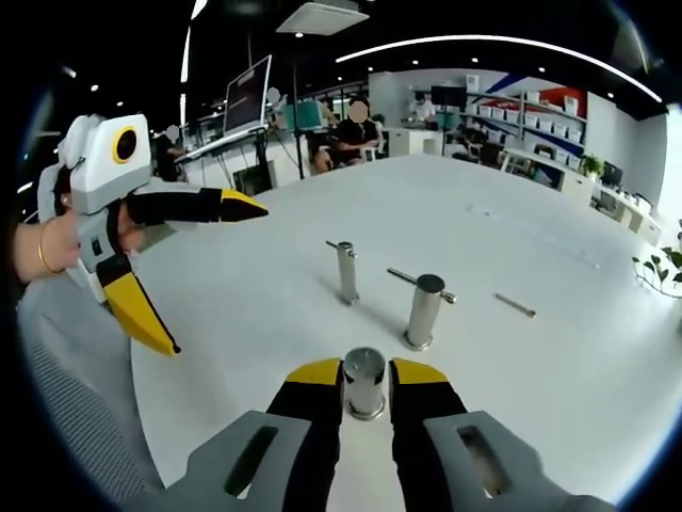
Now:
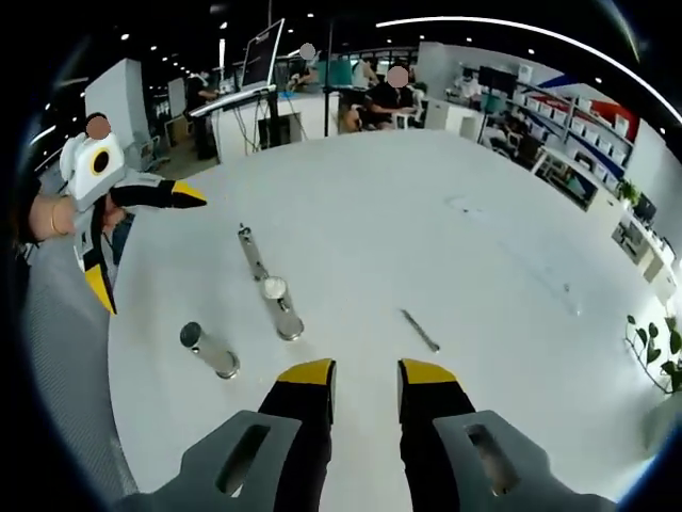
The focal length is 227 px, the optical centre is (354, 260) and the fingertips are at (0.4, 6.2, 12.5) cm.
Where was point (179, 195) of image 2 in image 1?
[231, 203]
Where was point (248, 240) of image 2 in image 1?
[350, 254]
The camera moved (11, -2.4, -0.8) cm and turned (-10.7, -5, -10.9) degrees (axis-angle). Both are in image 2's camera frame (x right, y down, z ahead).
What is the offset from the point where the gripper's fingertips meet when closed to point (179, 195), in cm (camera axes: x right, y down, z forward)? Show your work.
In image 1: (231, 203)
Lens distortion: too large to triangulate
Estimated depth ≈ 17.1 cm
Right of the camera ≈ -17.8 cm
Down from the camera ≈ -6.5 cm
Offset = (right, down, depth) - fingertips = (-17.8, -6.5, 17.1) - (0.4, 6.2, 12.5) = (-18.2, -12.7, 4.6) cm
If I closed now, would that point be between the fingertips? no
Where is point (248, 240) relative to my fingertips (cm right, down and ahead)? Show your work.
In image 1: (350, 254)
Lens distortion: small
Corrected for the turn = (350, 254) rotated by (10.7, 5, 10.9) degrees = (375, 212)
Shift in x = 375 - 248 = 127 px
Pixels from centre = 375 - 354 = 21 px
Depth = (focal length · move right - pixels from centre · move ahead) / shift = (227 · 11 - 21 · (-0.8)) / 127 = (2497 - (-16.8)) / 127 = 2513.8 / 127 = 19.8 cm
Right of the camera ≈ -10.1 cm
Down from the camera ≈ -1.9 cm
Offset = (right, down, depth) - fingertips = (-10.1, -1.9, 19.8) - (0.4, 6.2, 12.5) = (-10.5, -8.1, 7.3) cm
If I closed now, would that point be between the fingertips? no
